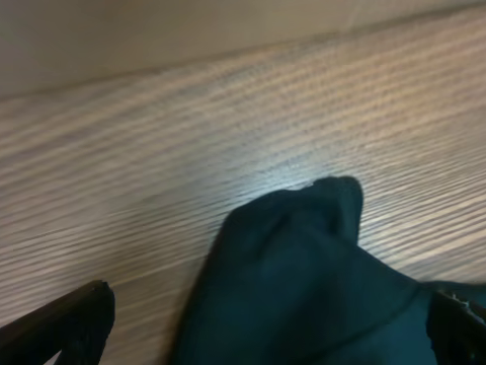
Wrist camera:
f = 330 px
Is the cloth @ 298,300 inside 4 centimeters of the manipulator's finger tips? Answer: no
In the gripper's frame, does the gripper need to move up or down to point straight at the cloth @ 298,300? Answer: down
